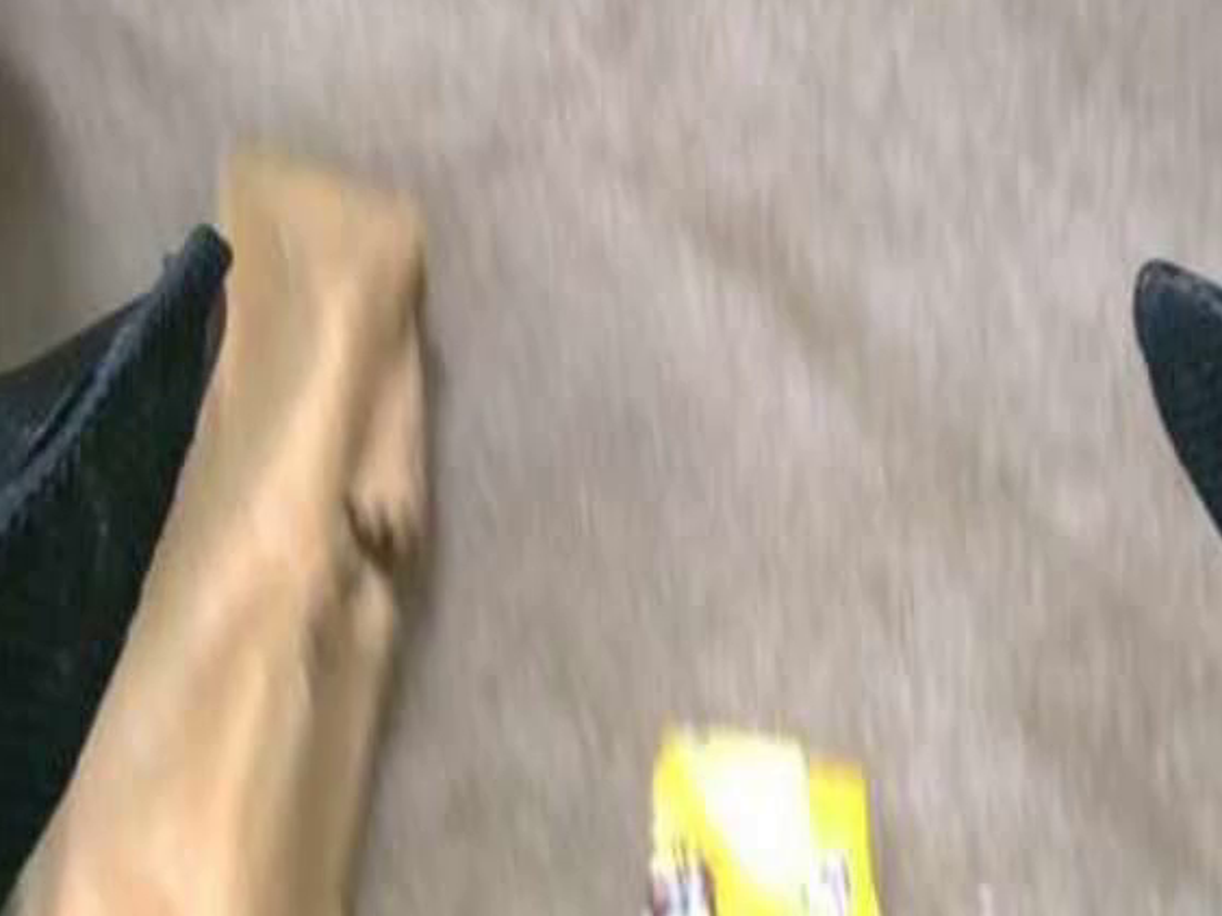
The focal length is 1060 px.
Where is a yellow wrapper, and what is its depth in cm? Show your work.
Pixel: (762, 856)
Edges: (650, 856), (873, 856)
Span in the image = 873 − 650 = 223 px
True span ≈ 5.6 cm
Distance = focal length × true span / span in the image = 1060 × 5.6 / 223 = 26.6 cm
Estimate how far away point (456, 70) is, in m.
0.405
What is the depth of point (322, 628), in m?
0.264
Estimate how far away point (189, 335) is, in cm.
11.2
